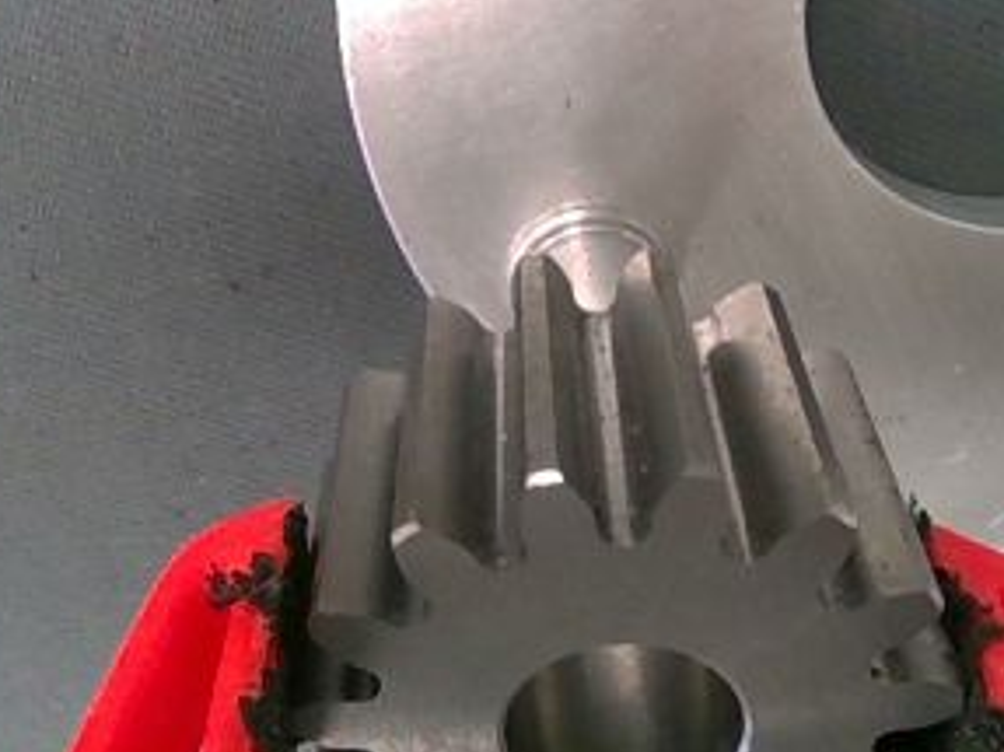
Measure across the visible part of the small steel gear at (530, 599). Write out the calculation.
True span ≈ 3.7 cm
Endpoints: (313, 639), (915, 530)
Span in pixels = √((915 - 313)² + (639 - 530)²) = 612 px
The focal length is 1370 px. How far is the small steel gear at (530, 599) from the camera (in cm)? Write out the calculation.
Depth = focal length · true span / span in pixels = 1370 · 3.7 / 612 = 8.3 cm
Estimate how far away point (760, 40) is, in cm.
13.1
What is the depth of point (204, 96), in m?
0.14
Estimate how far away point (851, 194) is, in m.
0.14
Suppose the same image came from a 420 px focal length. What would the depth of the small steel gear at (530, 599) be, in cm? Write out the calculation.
Depth = focal length · true span / span in pixels = 420 · 3.7 / 612 = 2.5 cm
